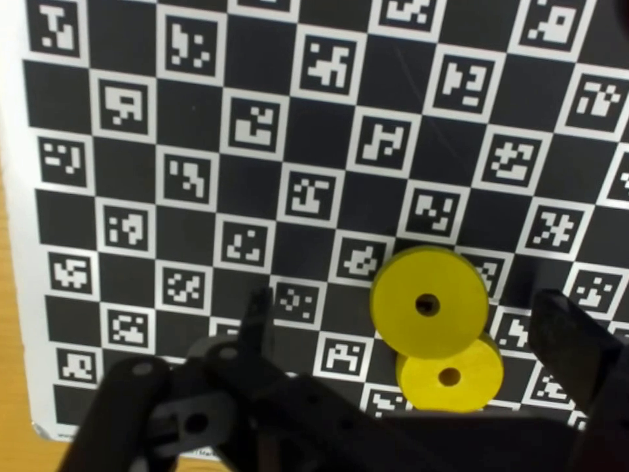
Quick one: depth of the checkered board near (x=253, y=190)?
Answer: 15.5 cm
Quick one: depth of the surface at (x=541, y=389)?
Answer: 18.0 cm
Quick one: depth of the surface at (x=231, y=270)?
Answer: 16.6 cm
Quick one: depth of the surface at (x=437, y=316)?
Answer: 15.3 cm
Quick one: depth of the surface at (x=488, y=343)?
Answer: 16.3 cm
Quick one: depth of the surface at (x=506, y=166)?
Answer: 14.9 cm
I want to know how far the surface at (x=377, y=257) is from the camera.
Answer: 16.3 cm
Depth of the surface at (x=198, y=271) from the viewer?
Answer: 16.7 cm
